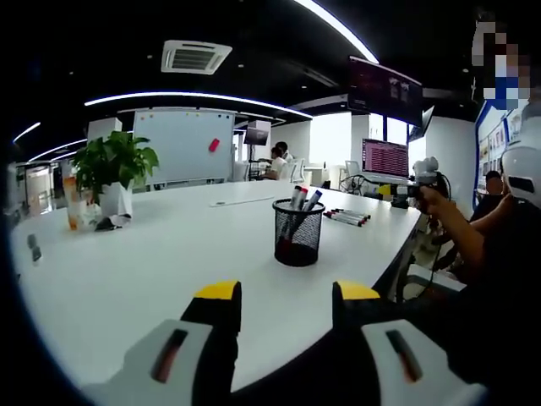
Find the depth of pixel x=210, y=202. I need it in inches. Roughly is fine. approximately 27 in
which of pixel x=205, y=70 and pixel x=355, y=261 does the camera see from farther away pixel x=205, y=70
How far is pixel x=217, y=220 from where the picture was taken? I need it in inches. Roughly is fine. approximately 20 in
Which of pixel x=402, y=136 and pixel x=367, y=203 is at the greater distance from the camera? pixel x=402, y=136
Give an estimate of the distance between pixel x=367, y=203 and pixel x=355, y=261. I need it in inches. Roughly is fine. approximately 22 in
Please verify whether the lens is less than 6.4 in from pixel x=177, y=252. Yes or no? no
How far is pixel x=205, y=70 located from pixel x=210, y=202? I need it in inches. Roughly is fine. approximately 108 in
